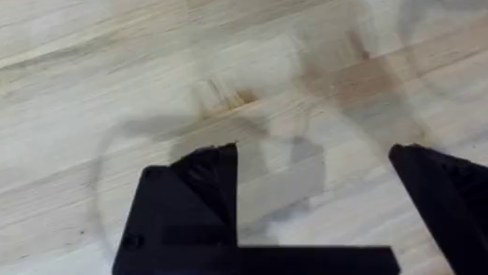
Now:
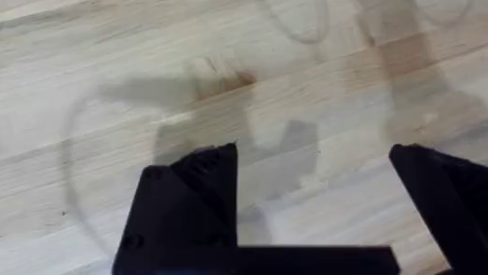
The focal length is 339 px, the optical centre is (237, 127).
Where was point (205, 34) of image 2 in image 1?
[207, 58]
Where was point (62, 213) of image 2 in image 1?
[81, 232]
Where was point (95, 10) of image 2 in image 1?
[107, 44]
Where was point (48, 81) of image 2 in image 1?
[67, 110]
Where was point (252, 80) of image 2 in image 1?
[254, 98]
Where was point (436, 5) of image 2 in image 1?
[425, 17]
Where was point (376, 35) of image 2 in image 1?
[369, 49]
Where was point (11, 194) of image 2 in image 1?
[35, 215]
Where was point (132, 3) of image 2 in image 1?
[140, 35]
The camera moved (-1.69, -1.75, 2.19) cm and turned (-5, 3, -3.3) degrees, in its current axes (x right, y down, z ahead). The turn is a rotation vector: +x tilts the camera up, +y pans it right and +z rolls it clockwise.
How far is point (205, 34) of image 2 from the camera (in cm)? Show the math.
In image 1: (207, 58)
Lens distortion: small
Without the rotation = (207, 58) rotated by (5, -3, 3.3) degrees = (193, 24)
Disparity in x = 193 - 205 = -12 px
Pixels from centre = 193 - 237 = -44 px
Depth = (focal length × move right - pixels from centre × move ahead) / disparity = (339 × (-1.69) - (-44) × 2.19) / (-12) = (-572.91 - (-96.36)) / (-12) = -476.55 / (-12) = 39.7 cm
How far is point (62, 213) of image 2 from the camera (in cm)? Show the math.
In image 1: (81, 232)
Lens distortion: small
Without the rotation = (81, 232) rotated by (5, -3, 3.3) degrees = (58, 193)
Disparity in y = 193 - 213 = -20 px
Pixels from centre = 193 - 127 = 66 px
Depth = (focal length × move down - pixels from centre × move ahead) / disparity = (339 × (-1.75) - 66 × 2.19) / (-20) = (-593.25 - 144.54) / (-20) = -737.79 / (-20) = 36.9 cm
